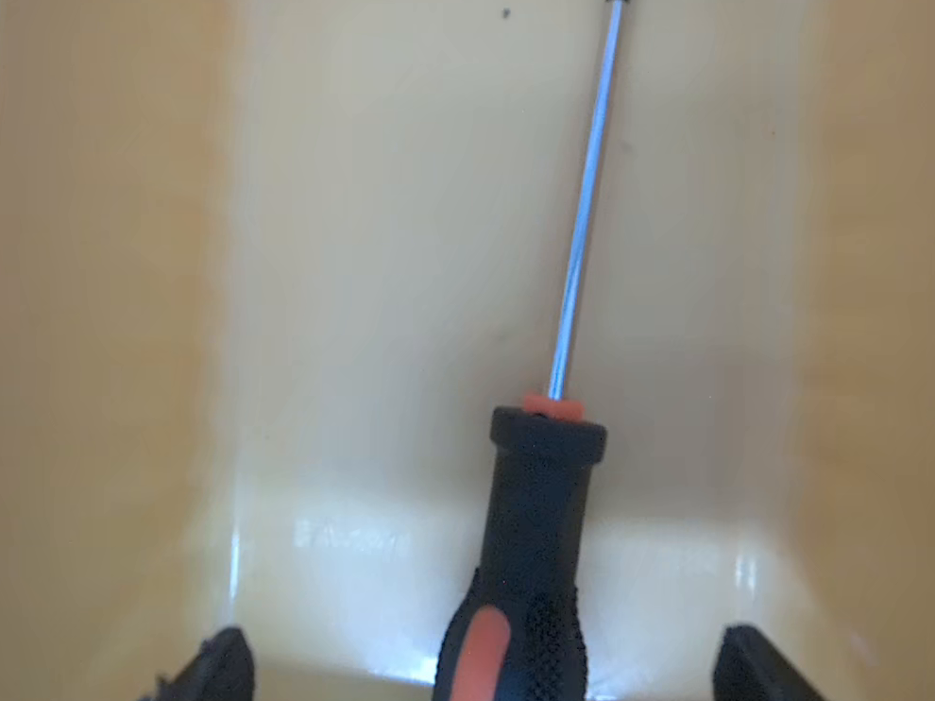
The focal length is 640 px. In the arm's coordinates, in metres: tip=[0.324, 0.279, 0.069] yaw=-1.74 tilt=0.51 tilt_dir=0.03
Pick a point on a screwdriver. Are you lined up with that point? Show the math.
Screwdriver: pixel (539, 536)
Going straight down, the gripper lands at: (513, 545)
Gap right in the image ≈ 0.006 m
Gap up in the image ≈ 0.002 m
Image right, in the arm's axes = (cos(yaw), sin(yaw)) = (cos(-1.74), sin(-1.74)) = (-0.168, -0.986)
Image up, in the arm's axes = (-sin(yaw), cos(yaw)) = (0.986, -0.168)
Move = gap right × image right + gap up × image up = 0.006 × (-0.168, -0.986) + 0.002 × (0.986, -0.168) = (0.001, -0.006) m
Target = tip + move = (0.324, 0.279) + (0.001, -0.006) = (0.325, 0.273) m
Distance to move = √(0.001² + (-0.006)²) = 0.006 m
Lined up (within 0.02 m)? 0.006 < 0.02, so yes
